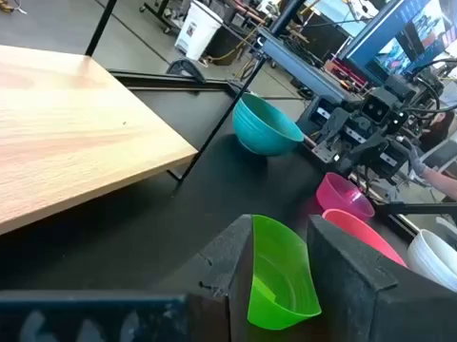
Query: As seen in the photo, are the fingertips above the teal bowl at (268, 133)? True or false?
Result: false
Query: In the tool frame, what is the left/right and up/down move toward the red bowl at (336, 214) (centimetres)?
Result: right by 10.2 centimetres, down by 13.8 centimetres
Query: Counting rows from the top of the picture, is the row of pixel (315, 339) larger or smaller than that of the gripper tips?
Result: larger
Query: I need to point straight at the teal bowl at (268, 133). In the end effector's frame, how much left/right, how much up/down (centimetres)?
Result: right by 1.4 centimetres, down by 6.1 centimetres
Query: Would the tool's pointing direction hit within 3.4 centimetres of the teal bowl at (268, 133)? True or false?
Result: false
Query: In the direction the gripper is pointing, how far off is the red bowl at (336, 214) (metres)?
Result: 0.277 metres
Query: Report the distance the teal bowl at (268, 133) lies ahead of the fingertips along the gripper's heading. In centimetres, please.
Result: 43.1 centimetres
